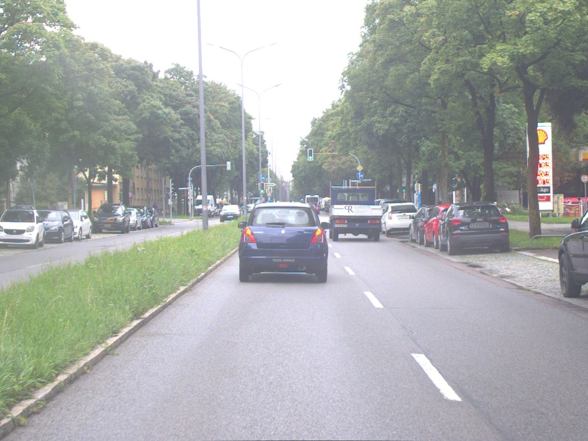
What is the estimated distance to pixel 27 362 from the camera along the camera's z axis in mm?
9289

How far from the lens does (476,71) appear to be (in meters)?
41.3

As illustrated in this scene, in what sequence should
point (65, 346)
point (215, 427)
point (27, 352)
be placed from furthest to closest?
point (65, 346) > point (27, 352) > point (215, 427)

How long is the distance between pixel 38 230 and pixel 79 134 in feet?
76.2

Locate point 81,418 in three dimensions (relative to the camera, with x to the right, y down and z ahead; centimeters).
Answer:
(-148, 137, 878)

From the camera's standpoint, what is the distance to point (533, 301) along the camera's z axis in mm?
19716

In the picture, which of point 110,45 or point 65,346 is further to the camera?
point 110,45

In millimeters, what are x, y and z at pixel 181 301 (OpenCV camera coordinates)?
(-1597, 1143, 17948)

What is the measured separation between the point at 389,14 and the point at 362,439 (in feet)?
124

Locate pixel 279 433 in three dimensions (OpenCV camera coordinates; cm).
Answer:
(-10, 139, 829)

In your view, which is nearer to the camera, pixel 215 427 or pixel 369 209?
pixel 215 427

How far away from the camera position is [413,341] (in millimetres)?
14090

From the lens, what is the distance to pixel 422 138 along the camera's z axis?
220 ft

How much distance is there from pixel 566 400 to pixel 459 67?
31.8 m

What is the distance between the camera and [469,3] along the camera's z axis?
118 ft

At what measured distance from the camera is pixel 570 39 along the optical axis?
3541 centimetres

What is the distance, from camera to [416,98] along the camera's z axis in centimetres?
6039

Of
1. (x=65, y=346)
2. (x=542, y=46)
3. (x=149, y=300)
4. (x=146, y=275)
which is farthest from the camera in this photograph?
(x=542, y=46)

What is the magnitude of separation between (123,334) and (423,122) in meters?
54.6

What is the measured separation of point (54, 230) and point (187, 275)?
31.0 m

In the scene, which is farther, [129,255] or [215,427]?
[129,255]

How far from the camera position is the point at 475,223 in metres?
36.1

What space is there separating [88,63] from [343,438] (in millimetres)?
43374
